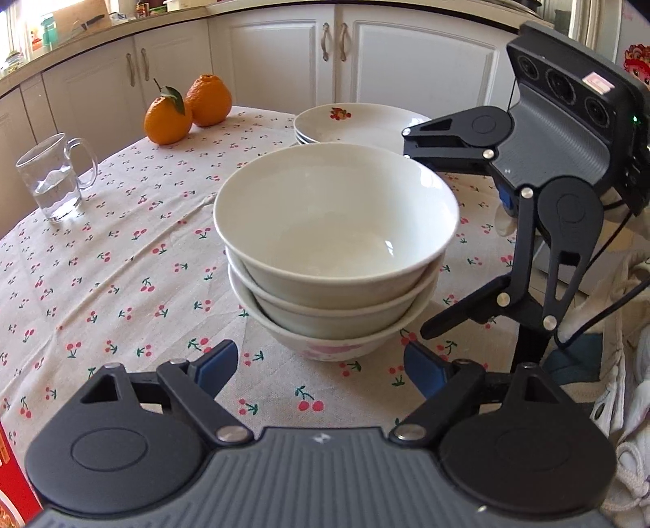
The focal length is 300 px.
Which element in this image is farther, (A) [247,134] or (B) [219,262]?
(A) [247,134]

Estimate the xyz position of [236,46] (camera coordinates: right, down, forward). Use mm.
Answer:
(-357, -943, 967)

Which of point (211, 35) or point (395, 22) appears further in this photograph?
point (211, 35)

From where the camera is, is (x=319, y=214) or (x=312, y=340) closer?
(x=312, y=340)

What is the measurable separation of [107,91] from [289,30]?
0.703 meters

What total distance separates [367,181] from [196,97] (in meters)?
0.398

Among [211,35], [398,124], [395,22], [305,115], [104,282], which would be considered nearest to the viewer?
[104,282]

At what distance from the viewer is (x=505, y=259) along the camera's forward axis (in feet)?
0.771

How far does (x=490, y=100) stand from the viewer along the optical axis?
69.3cm

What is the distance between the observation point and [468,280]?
21.9 centimetres

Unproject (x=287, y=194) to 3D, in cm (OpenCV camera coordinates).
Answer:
(-2.0, -4.5, 16.7)

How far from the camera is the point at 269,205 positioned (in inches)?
6.34

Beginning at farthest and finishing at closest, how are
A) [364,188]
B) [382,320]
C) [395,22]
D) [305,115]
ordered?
[395,22] → [305,115] → [364,188] → [382,320]

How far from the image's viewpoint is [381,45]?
74.1 centimetres

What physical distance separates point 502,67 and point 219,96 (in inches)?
30.15

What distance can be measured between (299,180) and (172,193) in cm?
20.6

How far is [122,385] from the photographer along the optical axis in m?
0.071

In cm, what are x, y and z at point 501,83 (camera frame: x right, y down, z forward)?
(52.0, -55.0, 63.2)

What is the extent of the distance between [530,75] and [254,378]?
0.245 meters

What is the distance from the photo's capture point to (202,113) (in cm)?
41.8

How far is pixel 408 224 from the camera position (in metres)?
0.156

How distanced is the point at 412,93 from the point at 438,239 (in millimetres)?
913

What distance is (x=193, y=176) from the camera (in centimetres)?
32.7
